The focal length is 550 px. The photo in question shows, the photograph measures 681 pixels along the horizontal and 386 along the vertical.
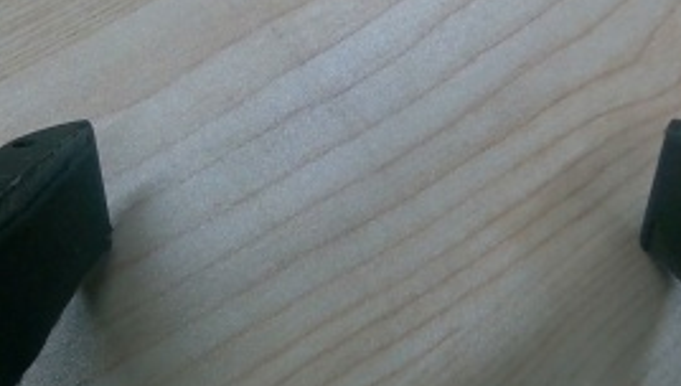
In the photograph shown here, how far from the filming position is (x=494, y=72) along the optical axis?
105 mm

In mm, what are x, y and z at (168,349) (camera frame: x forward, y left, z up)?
(90, 27, -25)

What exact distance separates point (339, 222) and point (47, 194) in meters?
0.05

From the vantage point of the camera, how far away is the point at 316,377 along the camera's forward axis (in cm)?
8.9

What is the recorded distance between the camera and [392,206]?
0.317 ft

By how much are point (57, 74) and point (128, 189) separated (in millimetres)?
29

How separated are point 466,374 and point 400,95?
5.0 centimetres

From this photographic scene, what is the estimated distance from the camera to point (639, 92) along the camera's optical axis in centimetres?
10.3

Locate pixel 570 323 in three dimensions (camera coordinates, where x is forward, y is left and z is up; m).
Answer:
(0.091, -0.037, -0.021)

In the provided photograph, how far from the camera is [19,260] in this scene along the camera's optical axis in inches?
2.53

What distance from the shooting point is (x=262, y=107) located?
10.2cm

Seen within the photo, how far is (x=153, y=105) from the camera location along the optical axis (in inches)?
4.04

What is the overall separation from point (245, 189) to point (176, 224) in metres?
0.01

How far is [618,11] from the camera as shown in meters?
0.11

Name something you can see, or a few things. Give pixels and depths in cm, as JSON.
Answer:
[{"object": "worktop", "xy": [329, 36], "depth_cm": 10.7}]
